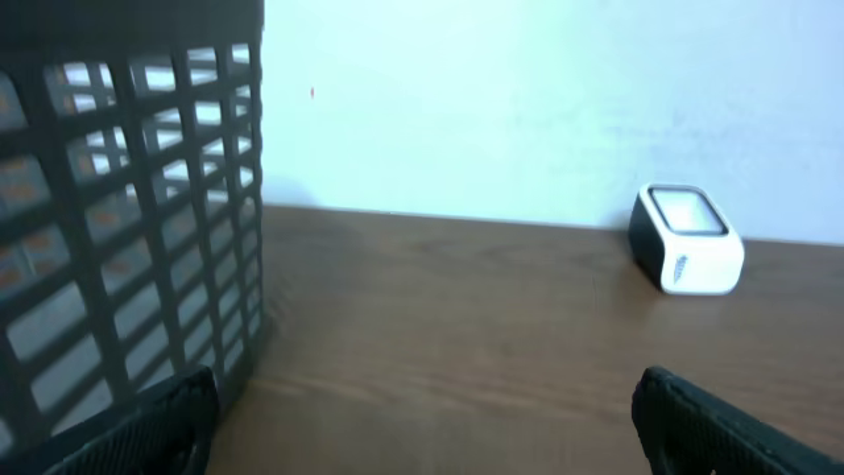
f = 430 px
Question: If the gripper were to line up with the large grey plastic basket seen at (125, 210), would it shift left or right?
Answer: left

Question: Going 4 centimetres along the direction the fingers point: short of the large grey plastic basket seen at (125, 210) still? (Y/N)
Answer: Y

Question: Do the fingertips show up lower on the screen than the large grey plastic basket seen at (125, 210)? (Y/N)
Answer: Y

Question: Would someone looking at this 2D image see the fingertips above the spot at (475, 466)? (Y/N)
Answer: Y

